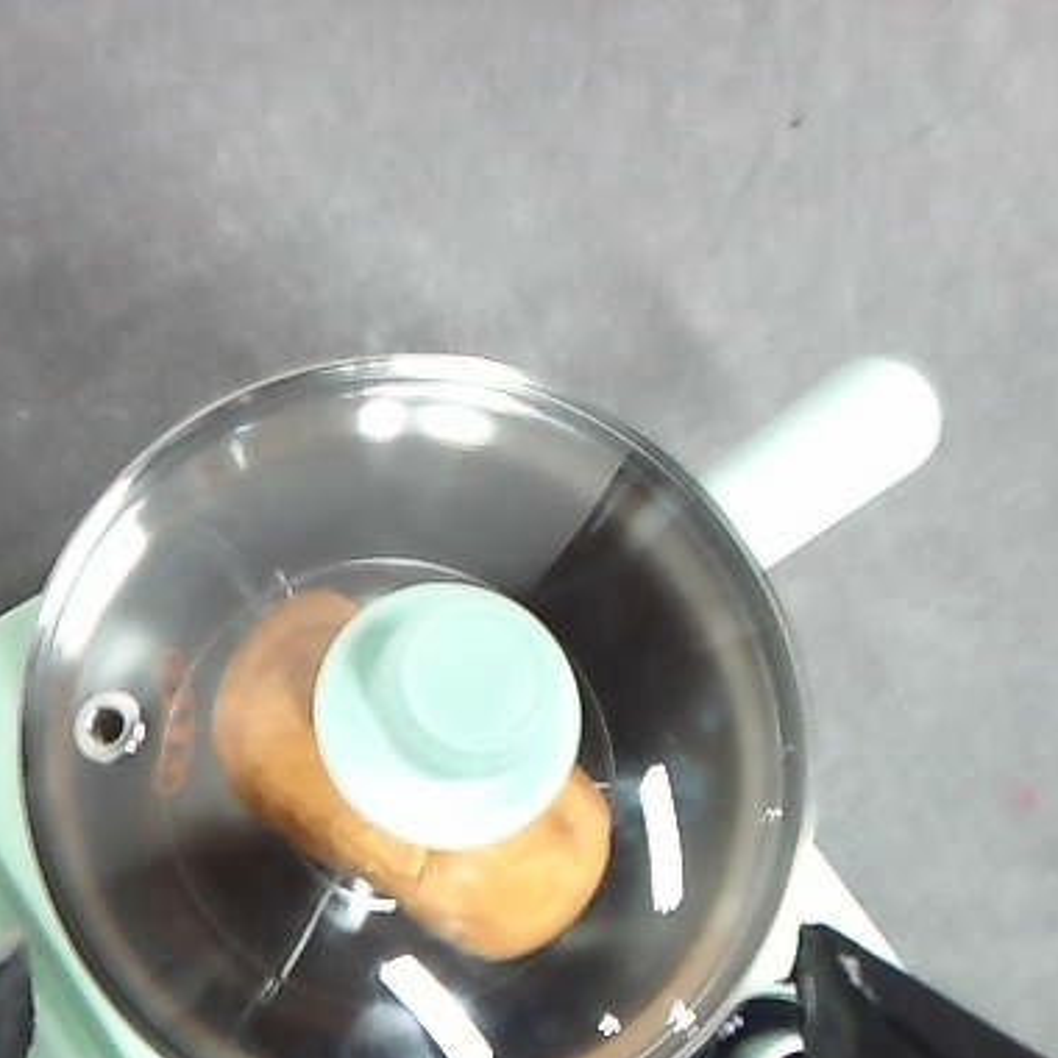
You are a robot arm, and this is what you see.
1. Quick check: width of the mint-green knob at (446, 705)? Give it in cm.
4.7 centimetres.
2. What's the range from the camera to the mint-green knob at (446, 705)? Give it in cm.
20.9 centimetres.
